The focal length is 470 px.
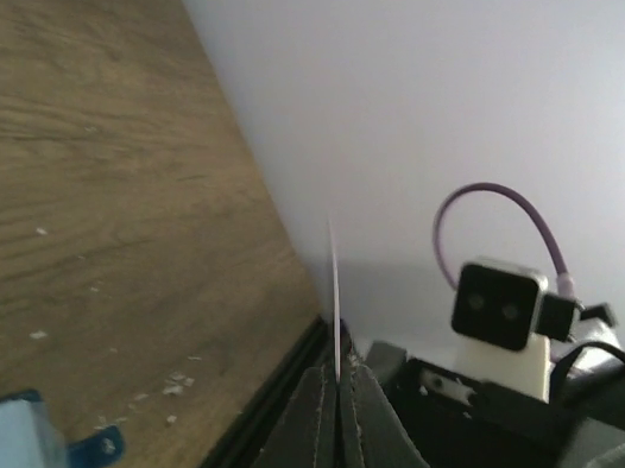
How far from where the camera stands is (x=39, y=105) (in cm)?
39.5

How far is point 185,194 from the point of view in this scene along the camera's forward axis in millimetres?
541

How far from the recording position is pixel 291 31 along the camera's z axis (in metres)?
0.758

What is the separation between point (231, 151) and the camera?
69.4 cm

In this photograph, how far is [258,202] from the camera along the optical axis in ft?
2.320

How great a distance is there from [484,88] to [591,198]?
23.1cm

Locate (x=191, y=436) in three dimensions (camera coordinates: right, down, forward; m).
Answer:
(-0.103, 0.174, 0.406)

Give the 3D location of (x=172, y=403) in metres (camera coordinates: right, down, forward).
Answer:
(-0.118, 0.143, 0.402)

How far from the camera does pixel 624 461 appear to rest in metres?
0.180

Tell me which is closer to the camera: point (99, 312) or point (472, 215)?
point (99, 312)

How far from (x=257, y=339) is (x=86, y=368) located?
240 millimetres

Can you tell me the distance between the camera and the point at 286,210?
31.67 inches

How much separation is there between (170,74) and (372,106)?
1.015ft

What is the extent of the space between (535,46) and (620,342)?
472 mm

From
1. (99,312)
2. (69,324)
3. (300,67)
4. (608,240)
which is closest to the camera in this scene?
(69,324)

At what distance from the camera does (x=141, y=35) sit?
586 millimetres

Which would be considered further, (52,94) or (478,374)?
(52,94)

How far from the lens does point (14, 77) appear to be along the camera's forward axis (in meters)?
0.382

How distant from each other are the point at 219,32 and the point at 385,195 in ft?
1.303

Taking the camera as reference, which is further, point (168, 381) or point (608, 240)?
point (608, 240)

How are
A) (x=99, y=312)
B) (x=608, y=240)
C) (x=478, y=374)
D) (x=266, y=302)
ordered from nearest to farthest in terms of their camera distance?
(x=478, y=374) < (x=99, y=312) < (x=266, y=302) < (x=608, y=240)

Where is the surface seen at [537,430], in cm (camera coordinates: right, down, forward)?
(10.5, 9.2, 21.2)

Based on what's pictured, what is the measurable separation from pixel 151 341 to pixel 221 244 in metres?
0.183
